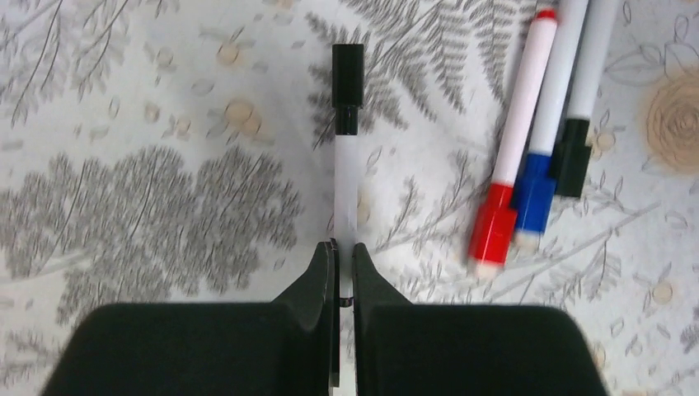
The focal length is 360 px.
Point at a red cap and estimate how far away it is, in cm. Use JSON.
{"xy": [496, 218], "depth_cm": 14.4}
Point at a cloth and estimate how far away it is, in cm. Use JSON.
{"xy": [166, 125], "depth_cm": 14.9}
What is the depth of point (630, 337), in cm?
16.3
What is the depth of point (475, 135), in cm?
15.2
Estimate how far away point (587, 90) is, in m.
0.142
